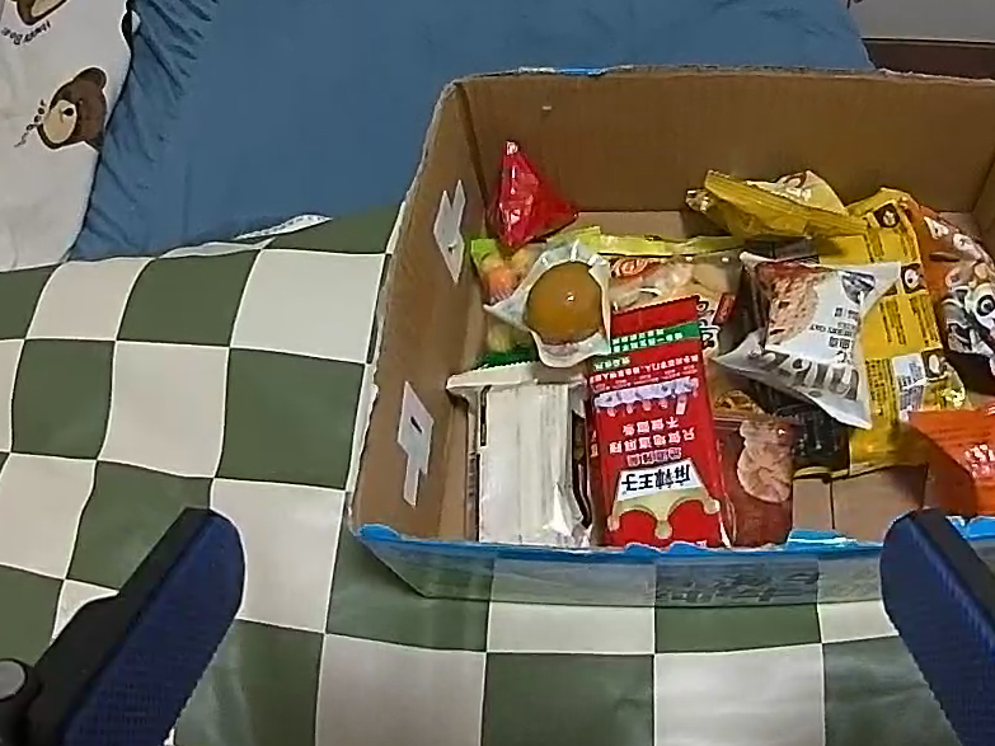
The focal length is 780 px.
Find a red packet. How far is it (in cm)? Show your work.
Location: (656, 460)
Edges: (589, 435), (712, 421)
Apparent size = √((712 - 589)² + (435 - 421)²) = 124 px
Real size ≈ 5.7 cm
Depth = focal length · real size / apparent size = 780 · 5.7 / 124 = 35.9 cm
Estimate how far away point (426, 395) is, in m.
0.360
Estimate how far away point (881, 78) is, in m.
0.374
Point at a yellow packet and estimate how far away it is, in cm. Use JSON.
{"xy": [896, 333], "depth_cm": 35.8}
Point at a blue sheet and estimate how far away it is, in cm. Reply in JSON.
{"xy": [477, 33], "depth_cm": 115.9}
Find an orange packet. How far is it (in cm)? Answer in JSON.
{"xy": [993, 454], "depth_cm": 30.3}
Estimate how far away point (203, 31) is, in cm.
122.1
